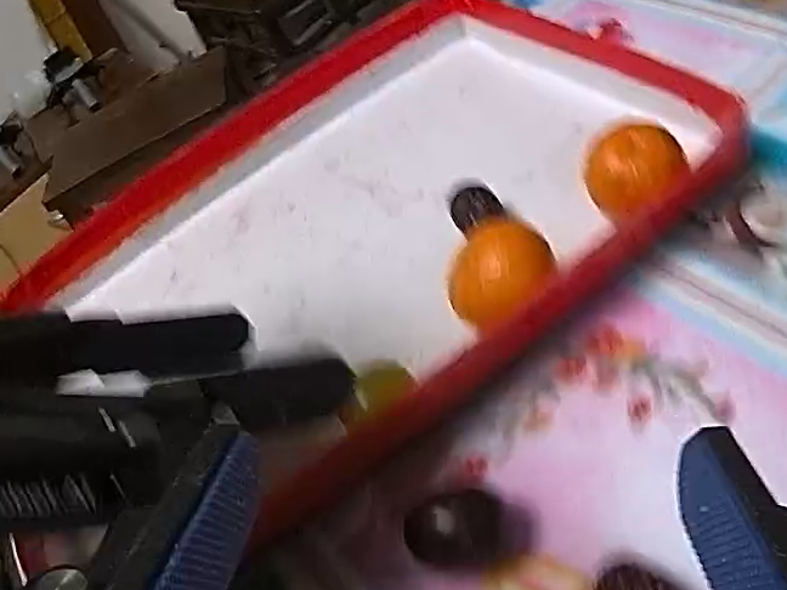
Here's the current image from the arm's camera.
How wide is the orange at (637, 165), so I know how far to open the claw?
0.035 m
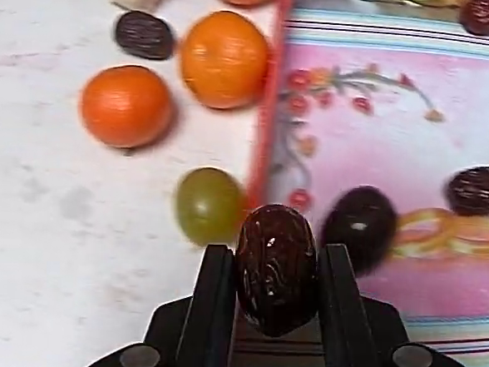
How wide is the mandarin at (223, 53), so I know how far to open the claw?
0.033 m
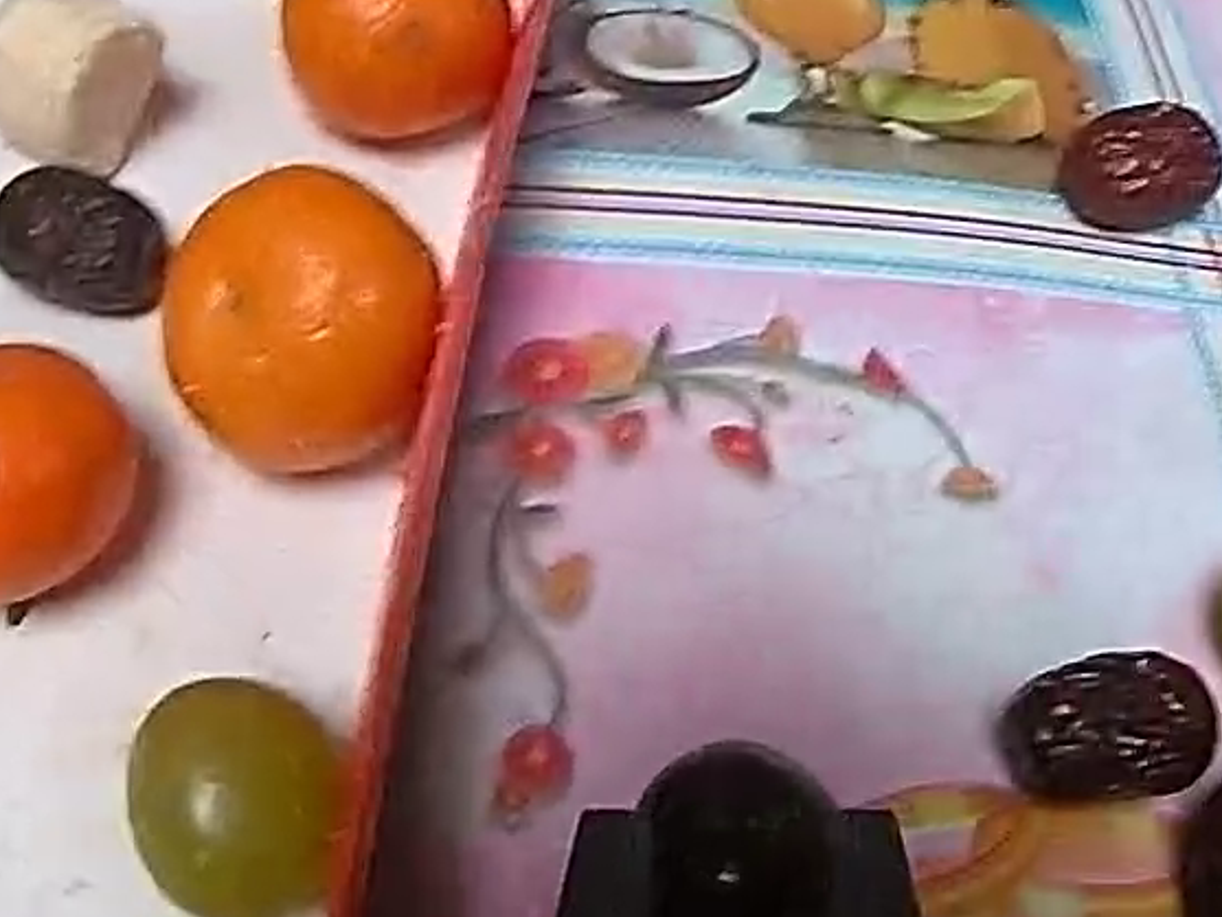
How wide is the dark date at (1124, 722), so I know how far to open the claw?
0.017 m
